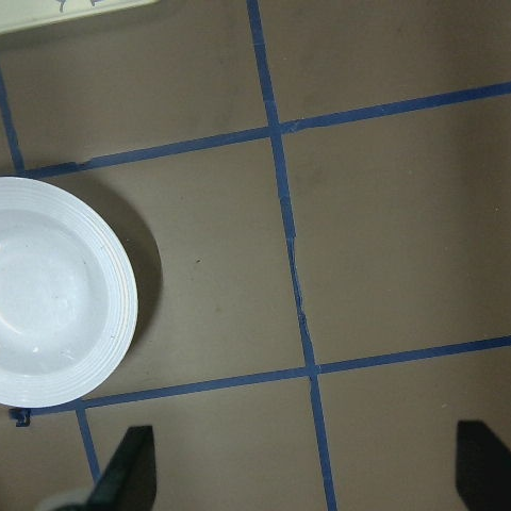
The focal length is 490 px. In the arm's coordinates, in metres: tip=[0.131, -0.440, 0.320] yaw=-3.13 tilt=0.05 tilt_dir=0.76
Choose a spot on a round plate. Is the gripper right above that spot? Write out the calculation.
Round plate: at (30, 293)
Spot straight below the gripper: (290, 273)
Error right in the image ≈ -0.255 m
Error up in the image ≈ -0.017 m
Image right, in the arm's axes = (cos(yaw), sin(yaw)) = (cos(-3.13), sin(-3.13)) = (-1.000, -0.012)
Image up, in the arm's axes = (-sin(yaw), cos(yaw)) = (0.012, -1.000)
Move = error right × image right + error up × image up = -0.255 × (-1.000, -0.012) + (-0.017) × (0.012, -1.000) = (0.255, 0.020) m
New position = tip + move = (0.131, -0.440) + (0.255, 0.020) = (0.386, -0.420) m
Length of the move = √(0.255² + 0.020²) = 0.256 m
Lined up (within 0.02 m)? 0.256 ≥ 0.02, so no
